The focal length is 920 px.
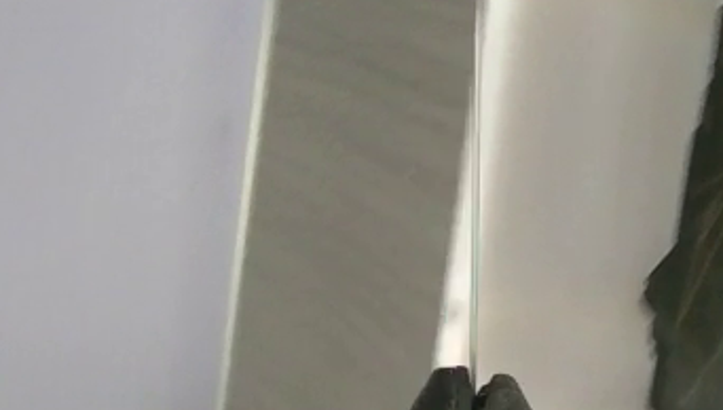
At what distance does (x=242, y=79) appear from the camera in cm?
60.5

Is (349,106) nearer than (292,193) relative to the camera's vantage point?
Yes

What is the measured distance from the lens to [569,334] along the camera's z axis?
251 millimetres

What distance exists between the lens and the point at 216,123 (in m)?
0.607

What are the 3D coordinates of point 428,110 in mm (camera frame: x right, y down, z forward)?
(28, -38, 380)

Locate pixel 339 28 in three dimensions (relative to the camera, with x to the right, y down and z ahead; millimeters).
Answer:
(-9, -81, 441)

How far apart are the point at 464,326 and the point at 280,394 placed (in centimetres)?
27.6

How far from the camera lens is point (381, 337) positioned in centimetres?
41.0

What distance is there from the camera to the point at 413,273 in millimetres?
389

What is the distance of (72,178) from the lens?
57.1 centimetres

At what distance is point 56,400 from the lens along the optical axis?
1.991ft

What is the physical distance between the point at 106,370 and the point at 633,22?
1.567ft

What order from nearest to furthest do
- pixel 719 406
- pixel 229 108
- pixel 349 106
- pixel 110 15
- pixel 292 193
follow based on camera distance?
pixel 719 406
pixel 349 106
pixel 292 193
pixel 110 15
pixel 229 108

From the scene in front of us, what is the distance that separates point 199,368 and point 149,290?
72mm

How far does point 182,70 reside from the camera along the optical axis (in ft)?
1.920

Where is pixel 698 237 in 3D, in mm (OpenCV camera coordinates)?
(92, 9, 241)

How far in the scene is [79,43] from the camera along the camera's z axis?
0.551 meters

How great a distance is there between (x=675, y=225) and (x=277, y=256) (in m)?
0.278

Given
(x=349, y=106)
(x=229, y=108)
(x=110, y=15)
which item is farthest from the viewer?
(x=229, y=108)

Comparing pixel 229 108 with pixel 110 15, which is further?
pixel 229 108

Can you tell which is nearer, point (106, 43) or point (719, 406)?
point (719, 406)

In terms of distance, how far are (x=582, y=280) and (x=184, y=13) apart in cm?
39.0

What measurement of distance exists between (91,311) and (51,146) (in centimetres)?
10.9
